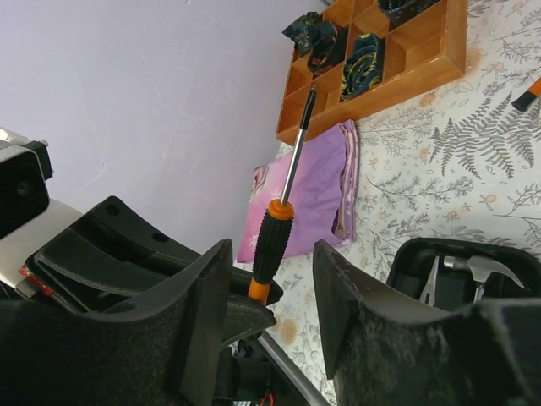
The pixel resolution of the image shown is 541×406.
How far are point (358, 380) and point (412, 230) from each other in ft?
1.213

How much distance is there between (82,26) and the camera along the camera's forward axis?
21.80 inches

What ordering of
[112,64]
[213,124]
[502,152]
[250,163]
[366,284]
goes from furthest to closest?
[250,163] → [213,124] → [112,64] → [502,152] → [366,284]

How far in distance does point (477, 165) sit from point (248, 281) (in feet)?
1.026

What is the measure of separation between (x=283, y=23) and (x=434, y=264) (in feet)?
2.006

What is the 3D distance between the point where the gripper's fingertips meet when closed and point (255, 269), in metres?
0.014

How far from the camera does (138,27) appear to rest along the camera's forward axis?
592 millimetres

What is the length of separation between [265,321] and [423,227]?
29.3cm

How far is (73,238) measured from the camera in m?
0.173

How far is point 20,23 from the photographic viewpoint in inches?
20.30

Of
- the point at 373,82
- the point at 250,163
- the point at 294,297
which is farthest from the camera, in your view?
the point at 250,163

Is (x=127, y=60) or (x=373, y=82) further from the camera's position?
(x=127, y=60)

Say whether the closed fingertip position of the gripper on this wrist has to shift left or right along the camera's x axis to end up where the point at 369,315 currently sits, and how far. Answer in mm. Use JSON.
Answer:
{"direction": "right", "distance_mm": 20}

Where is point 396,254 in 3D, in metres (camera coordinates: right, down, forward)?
(0.138, 0.053, 0.371)

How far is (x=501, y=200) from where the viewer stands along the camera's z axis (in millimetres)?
330

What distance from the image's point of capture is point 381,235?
438 millimetres

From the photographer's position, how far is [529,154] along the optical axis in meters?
0.322

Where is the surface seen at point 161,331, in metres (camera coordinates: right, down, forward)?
(-0.019, 0.022, 0.057)

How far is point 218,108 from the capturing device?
27.33 inches

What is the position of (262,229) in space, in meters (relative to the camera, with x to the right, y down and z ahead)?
(-0.005, 0.010, 0.141)

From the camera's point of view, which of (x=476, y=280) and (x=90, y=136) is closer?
(x=476, y=280)

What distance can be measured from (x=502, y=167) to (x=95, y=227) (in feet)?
1.234

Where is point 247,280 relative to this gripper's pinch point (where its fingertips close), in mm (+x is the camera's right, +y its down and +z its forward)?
(-13, 21, 28)

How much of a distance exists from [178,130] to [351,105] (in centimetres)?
34.7

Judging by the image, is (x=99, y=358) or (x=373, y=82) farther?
(x=373, y=82)

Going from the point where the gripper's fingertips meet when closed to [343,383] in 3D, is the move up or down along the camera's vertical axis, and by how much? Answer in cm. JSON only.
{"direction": "down", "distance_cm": 2.4}

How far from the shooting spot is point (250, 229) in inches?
26.64
